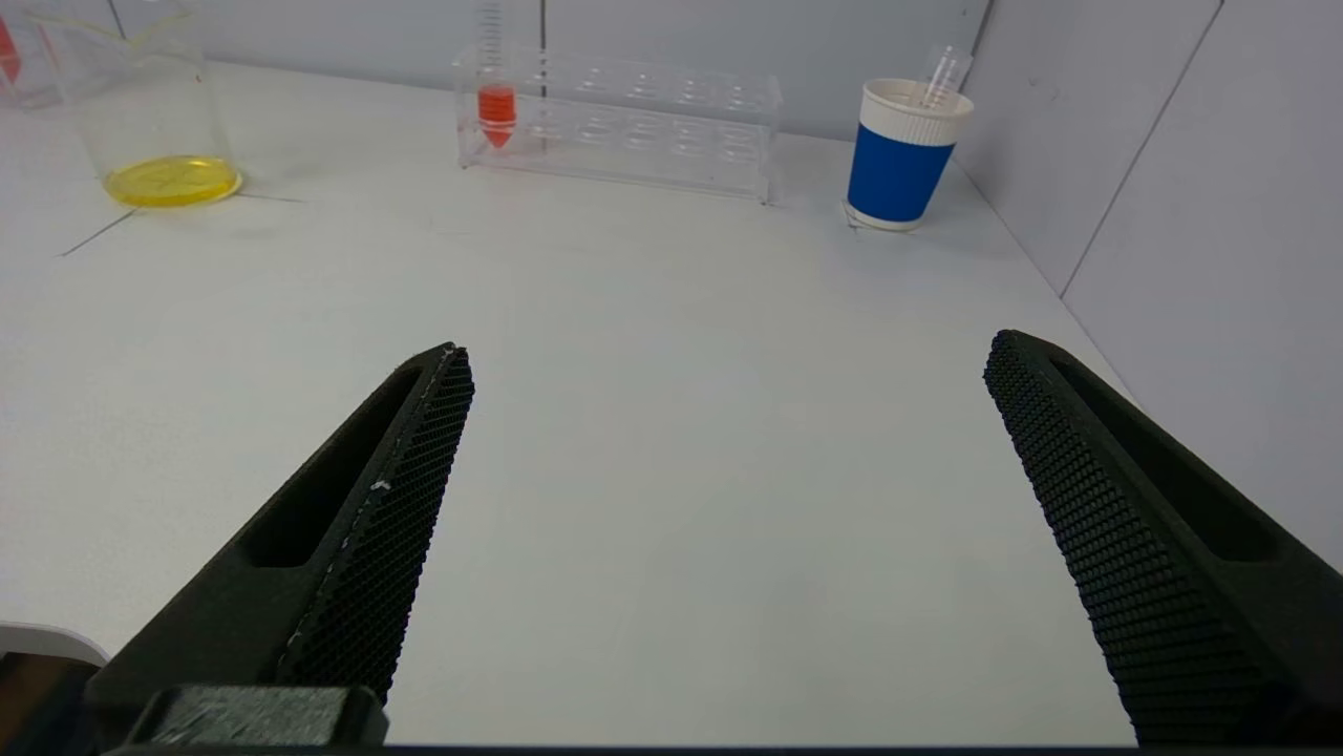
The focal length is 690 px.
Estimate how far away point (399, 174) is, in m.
0.492
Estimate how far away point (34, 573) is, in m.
0.224
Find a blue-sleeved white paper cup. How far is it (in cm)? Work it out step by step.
Location: (907, 134)
Endpoints: (856, 143), (943, 168)
Size in the image = √((943 - 856)² + (168 - 143)²) = 91 px
Physical size ≈ 6.2 cm
Depth = focal length · physical size / size in the image = 690 · 6.2 / 91 = 47.0 cm
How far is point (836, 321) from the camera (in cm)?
40.1
